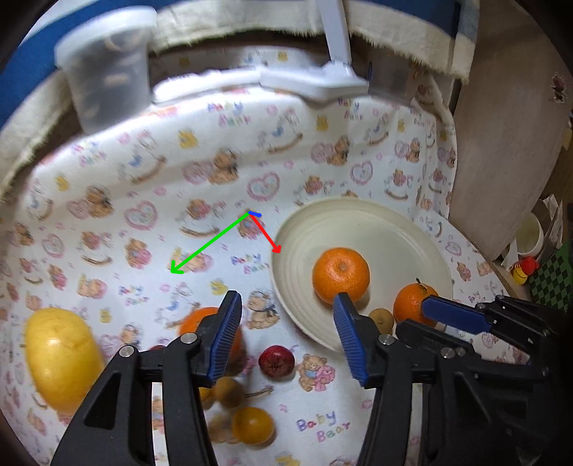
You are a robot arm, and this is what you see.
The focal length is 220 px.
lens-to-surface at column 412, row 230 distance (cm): 24.0
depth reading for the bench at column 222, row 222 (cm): 22.8
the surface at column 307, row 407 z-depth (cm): 13.1
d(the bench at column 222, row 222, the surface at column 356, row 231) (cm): 15.2
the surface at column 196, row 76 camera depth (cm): 16.9
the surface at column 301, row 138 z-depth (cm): 20.5
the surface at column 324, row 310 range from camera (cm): 18.4
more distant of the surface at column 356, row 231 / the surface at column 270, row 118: surface at column 356, row 231
